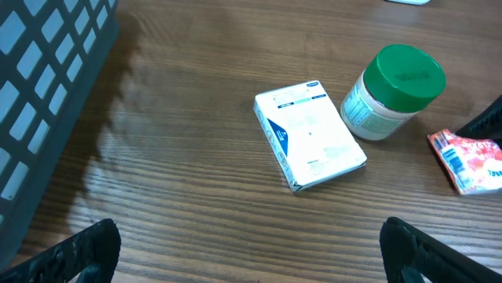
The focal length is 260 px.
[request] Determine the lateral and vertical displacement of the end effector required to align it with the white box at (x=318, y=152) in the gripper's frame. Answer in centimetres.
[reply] right 6.6 and down 4.8
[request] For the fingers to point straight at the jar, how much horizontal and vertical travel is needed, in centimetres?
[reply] right 13.5 and up 2.1
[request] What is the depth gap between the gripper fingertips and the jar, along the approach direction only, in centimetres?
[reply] 15.6
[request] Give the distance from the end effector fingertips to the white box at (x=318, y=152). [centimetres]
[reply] 17.2
